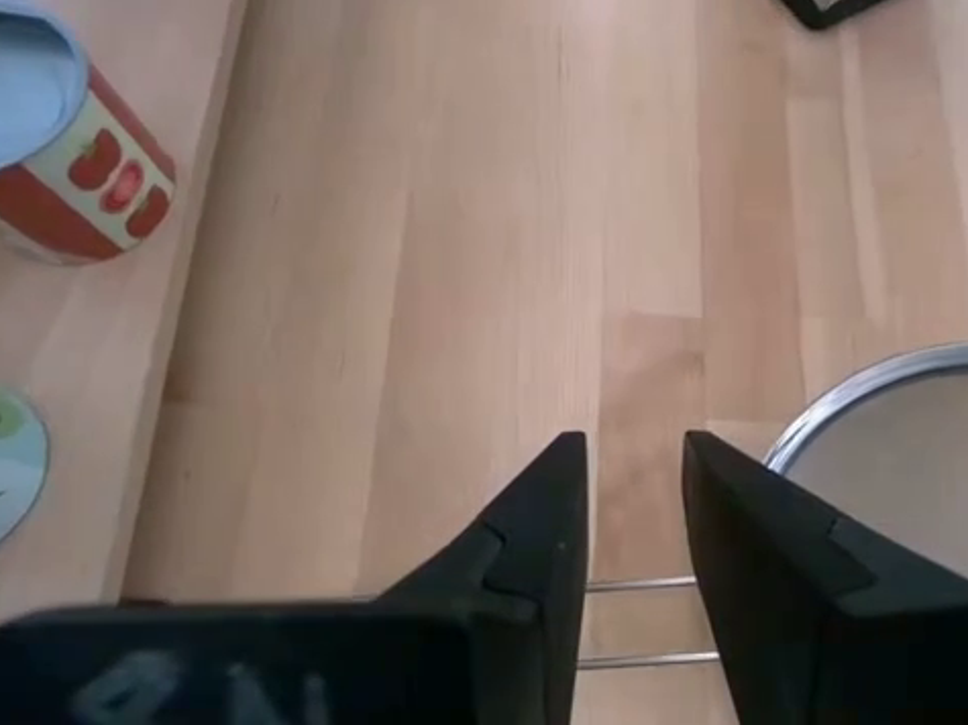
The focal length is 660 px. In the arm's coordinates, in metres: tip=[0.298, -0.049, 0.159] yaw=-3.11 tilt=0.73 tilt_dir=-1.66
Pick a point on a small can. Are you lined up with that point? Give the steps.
Small can: pixel (47, 161)
Where the gripper would land if lowered vertically: (559, 550)
Gap right in the picture ≈ -0.162 m
Gap up in the picture ≈ 0.101 m
Picture right, in the arm's axes = (cos(yaw), sin(yaw)) = (cos(-3.11), sin(-3.11)) = (-1.000, -0.032)
Picture up, in the arm's axes = (-sin(yaw), cos(yaw)) = (0.032, -1.000)
Move = gap right * picture right + gap up * picture up = -0.162 * (-1.000, -0.032) + 0.101 * (0.032, -1.000) = (0.165, -0.096) m
Goal = tip + move = (0.298, -0.049) + (0.165, -0.096) = (0.463, -0.145) m
Distance to move = sqrt(0.165^2 + (-0.096)^2) = 0.191 m
Lined up (within 0.02 m)? 0.191 >= 0.02, so no
